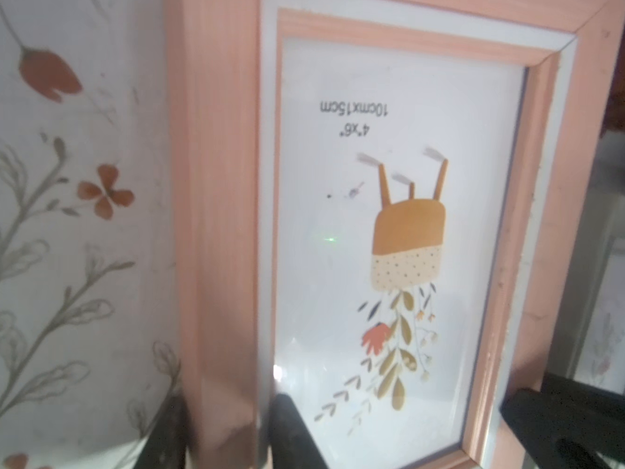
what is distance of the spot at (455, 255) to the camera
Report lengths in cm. 12.3 centimeters
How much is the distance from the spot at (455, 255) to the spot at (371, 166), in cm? 4.8 centimeters
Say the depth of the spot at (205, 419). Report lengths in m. 0.072 meters
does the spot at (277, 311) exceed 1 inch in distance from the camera Yes
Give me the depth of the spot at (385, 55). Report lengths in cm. 9.2 centimeters
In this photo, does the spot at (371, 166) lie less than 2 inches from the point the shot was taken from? No
